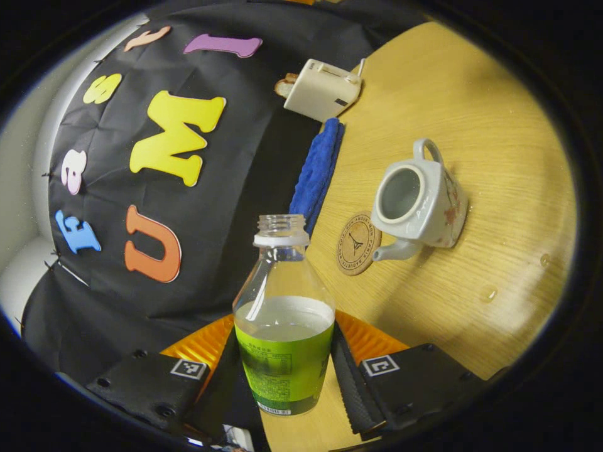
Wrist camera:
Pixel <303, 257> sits 11.0 centimetres from the camera.
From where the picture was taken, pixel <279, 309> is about 9.3 centimetres away.
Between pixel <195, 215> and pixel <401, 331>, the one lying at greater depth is pixel <195, 215>.
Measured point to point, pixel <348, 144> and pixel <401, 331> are 36.1 centimetres apart.
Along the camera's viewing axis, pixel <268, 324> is 8.8 centimetres out.
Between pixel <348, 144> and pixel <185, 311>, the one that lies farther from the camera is pixel <185, 311>.
